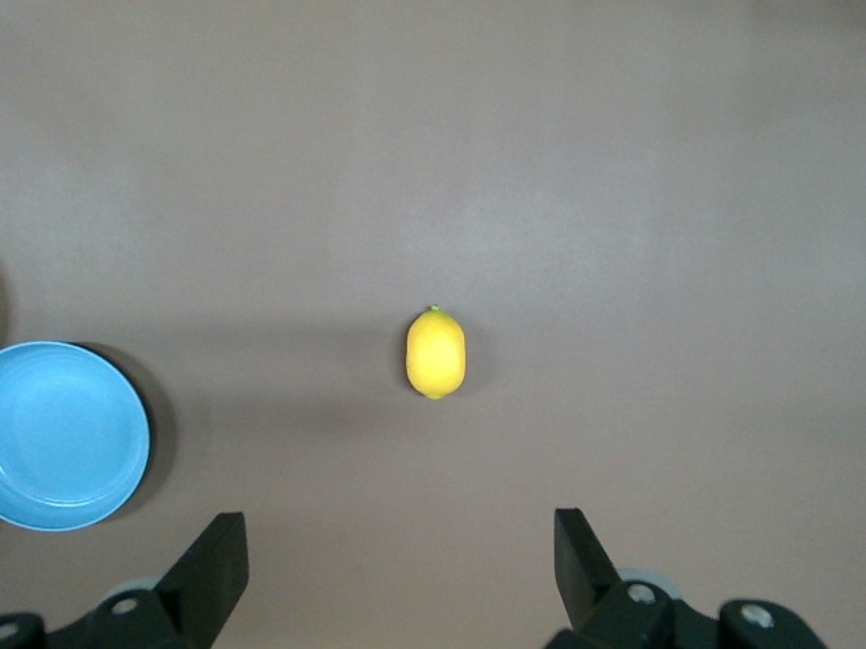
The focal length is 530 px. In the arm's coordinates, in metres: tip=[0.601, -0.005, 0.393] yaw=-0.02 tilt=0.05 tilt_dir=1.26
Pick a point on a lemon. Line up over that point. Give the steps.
Lemon: at (435, 341)
Spot straight below the gripper: (417, 363)
Offset right in the picture ≈ 0.017 m
Offset up in the picture ≈ 0.021 m
Picture right, in the arm's axes = (cos(yaw), sin(yaw)) = (cos(-0.02), sin(-0.02)) = (1.000, -0.020)
Picture up, in the arm's axes = (-sin(yaw), cos(yaw)) = (0.020, 1.000)
Move = offset right × picture right + offset up × picture up = 0.017 × (1.000, -0.020) + 0.021 × (0.020, 1.000) = (0.017, 0.021) m
New position = tip + move = (0.601, -0.005) + (0.017, 0.021) = (0.618, 0.016) m
Length of the move = √(0.017² + 0.021²) = 0.027 m
Lined up to begin with (within 0.02 m)? 0.027 ≥ 0.02, so no
